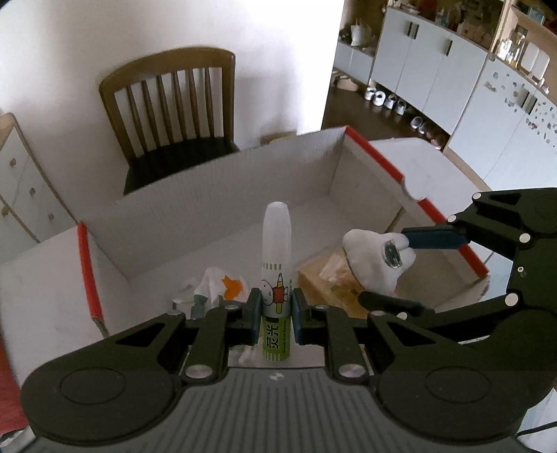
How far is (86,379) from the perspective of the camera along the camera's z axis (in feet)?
0.15

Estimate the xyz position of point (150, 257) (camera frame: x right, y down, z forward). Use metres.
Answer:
(-0.127, 0.026, 0.243)

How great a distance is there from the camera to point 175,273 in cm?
26.2

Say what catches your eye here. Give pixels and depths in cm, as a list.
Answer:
- glue stick [276,278]: 13.7 cm

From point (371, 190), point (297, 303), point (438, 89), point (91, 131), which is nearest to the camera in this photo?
point (297, 303)

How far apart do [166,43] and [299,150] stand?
743mm

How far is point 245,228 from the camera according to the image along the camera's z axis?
11.76 inches

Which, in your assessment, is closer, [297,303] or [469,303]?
[297,303]

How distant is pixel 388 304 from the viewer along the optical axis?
5.60 inches

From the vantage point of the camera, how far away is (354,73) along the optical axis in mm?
2237

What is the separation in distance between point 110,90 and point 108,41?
0.17 m

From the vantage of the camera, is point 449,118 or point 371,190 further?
point 449,118

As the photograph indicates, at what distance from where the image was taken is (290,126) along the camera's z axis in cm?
118.0

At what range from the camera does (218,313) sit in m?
0.10

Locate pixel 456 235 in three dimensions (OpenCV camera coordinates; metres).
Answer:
(0.119, 0.002, 0.141)

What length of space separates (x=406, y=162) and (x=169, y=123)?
794mm

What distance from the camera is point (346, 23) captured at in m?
2.04

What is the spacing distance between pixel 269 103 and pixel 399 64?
1.58 m
